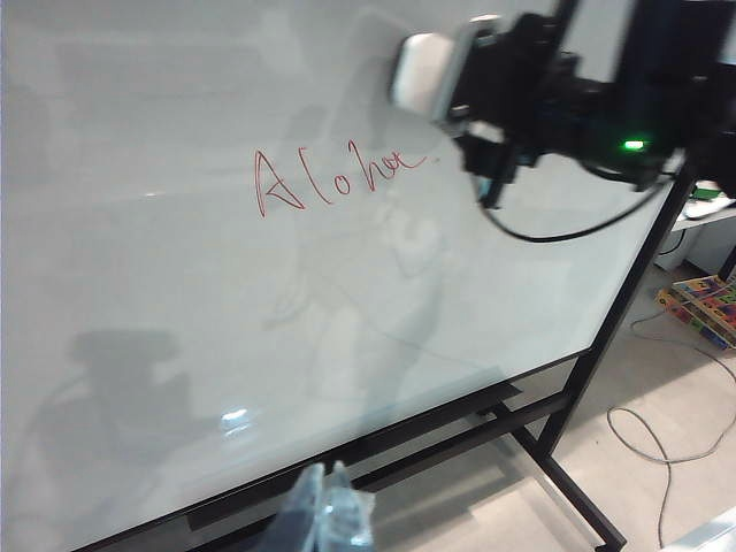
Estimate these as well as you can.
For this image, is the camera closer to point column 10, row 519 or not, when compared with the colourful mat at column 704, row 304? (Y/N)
Y

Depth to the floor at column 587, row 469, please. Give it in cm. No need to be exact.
Approximately 155cm.

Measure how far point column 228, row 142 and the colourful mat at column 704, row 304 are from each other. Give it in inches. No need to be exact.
About 98in.

